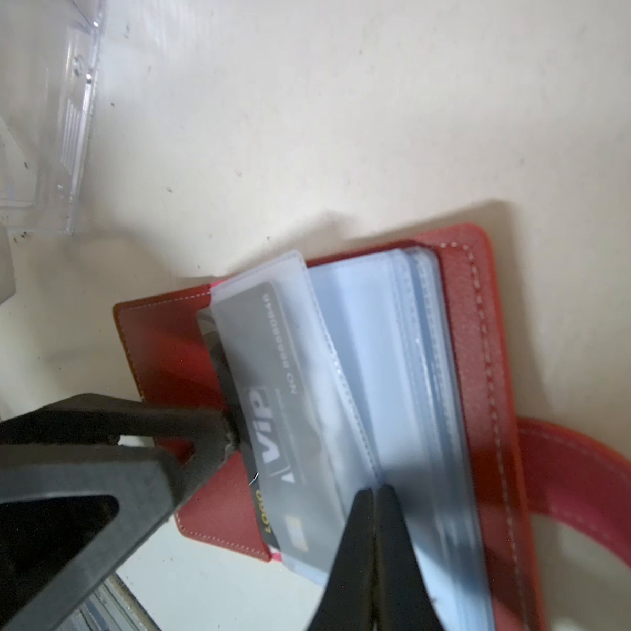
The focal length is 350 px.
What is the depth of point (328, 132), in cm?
8.4
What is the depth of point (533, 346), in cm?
7.4
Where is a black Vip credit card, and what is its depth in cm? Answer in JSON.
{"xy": [299, 505], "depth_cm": 11.4}
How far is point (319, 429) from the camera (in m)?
0.102
